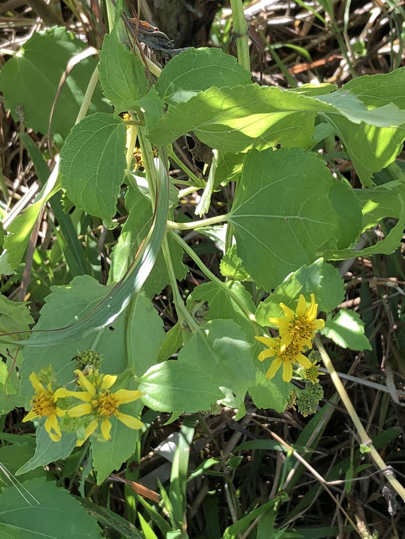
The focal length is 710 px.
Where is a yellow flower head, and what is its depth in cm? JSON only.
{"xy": [100, 402], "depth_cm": 34.4}
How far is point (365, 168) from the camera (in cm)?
41.5
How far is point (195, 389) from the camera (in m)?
0.340
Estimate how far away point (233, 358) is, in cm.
36.9
